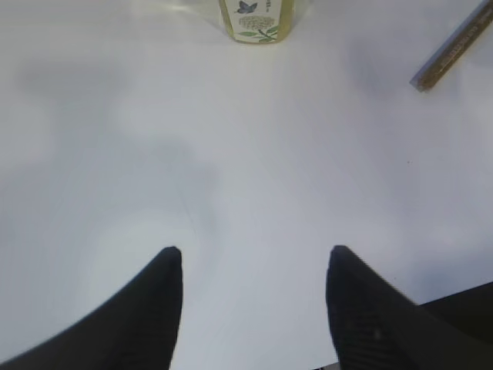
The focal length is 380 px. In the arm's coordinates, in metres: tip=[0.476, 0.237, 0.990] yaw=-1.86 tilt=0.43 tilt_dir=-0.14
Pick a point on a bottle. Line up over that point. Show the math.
Bottle: pixel (252, 21)
Going straight down, the gripper lands at: (266, 220)
Offset right in the image ≈ -0.012 m
Offset up in the image ≈ 0.161 m
Image right, in the arm's axes = (cos(yaw), sin(yaw)) = (cos(-1.86), sin(-1.86)) = (-0.285, -0.958)
Image up, in the arm's axes = (-sin(yaw), cos(yaw)) = (0.958, -0.285)
Move = offset right × image right + offset up × image up = -0.012 × (-0.285, -0.958) + 0.161 × (0.958, -0.285) = (0.158, -0.034) m
Goal = tip + move = (0.476, 0.237) + (0.158, -0.034) = (0.634, 0.203) m
Distance to move = √(0.158² + (-0.034)²) = 0.162 m
Lined up before the move (within 0.02 m)? 0.162 ≥ 0.02, so no
